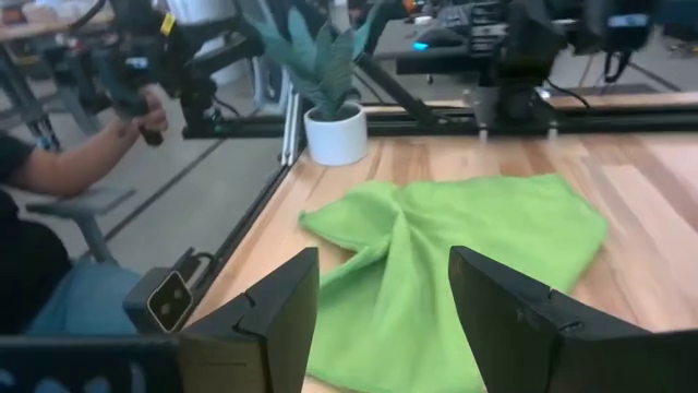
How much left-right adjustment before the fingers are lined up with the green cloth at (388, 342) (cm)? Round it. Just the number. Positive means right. +2
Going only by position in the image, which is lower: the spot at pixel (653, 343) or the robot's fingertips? the spot at pixel (653, 343)
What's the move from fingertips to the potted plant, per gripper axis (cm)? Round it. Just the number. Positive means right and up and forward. -6, +7, +44
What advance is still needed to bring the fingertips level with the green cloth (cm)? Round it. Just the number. 14
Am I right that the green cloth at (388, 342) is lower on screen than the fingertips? yes
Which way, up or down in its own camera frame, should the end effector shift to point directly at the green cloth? down
